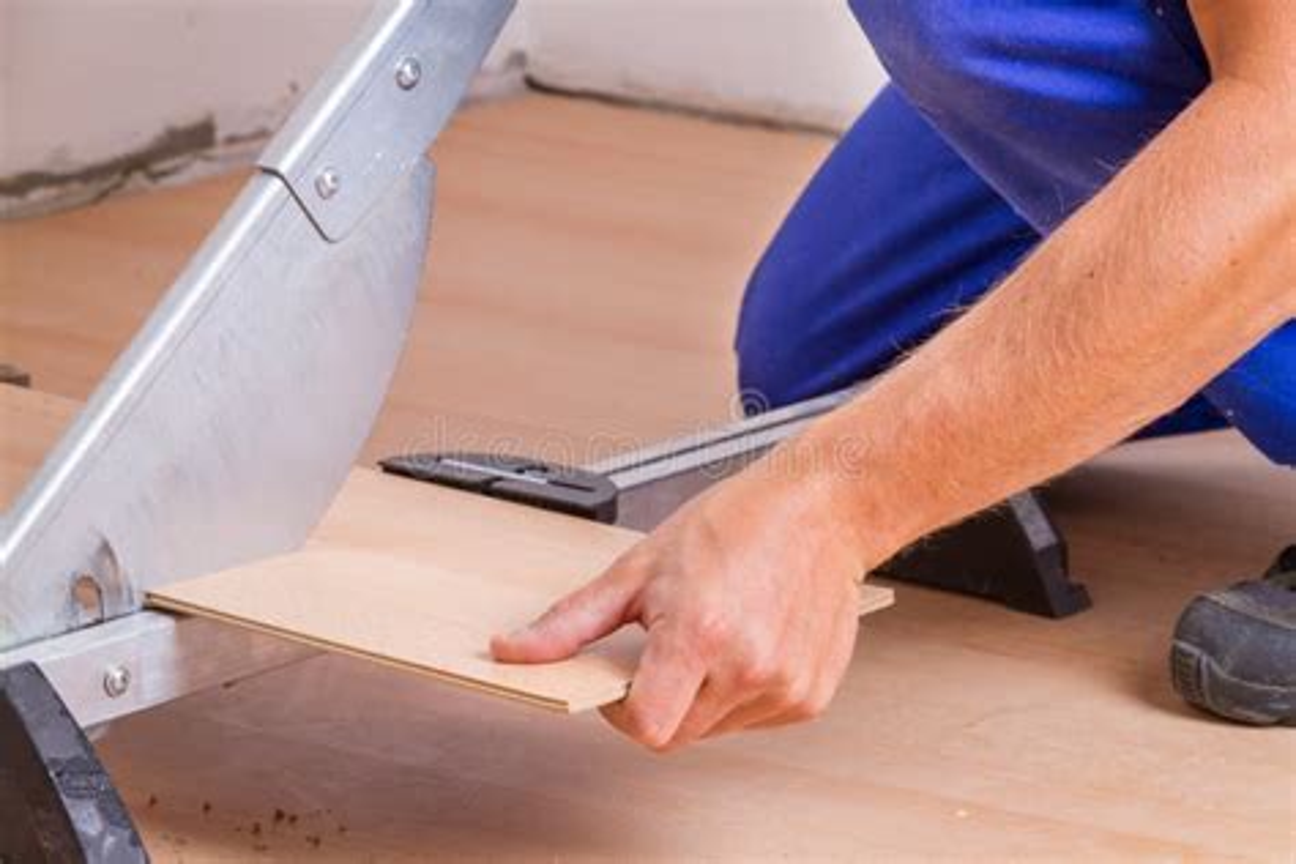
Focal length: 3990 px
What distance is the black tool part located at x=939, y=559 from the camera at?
1.7 metres.
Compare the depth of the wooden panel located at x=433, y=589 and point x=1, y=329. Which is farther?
Point x=1, y=329.
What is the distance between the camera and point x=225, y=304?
1.4 metres.
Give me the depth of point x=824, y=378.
1.8 metres.
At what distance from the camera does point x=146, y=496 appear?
1.4 metres.
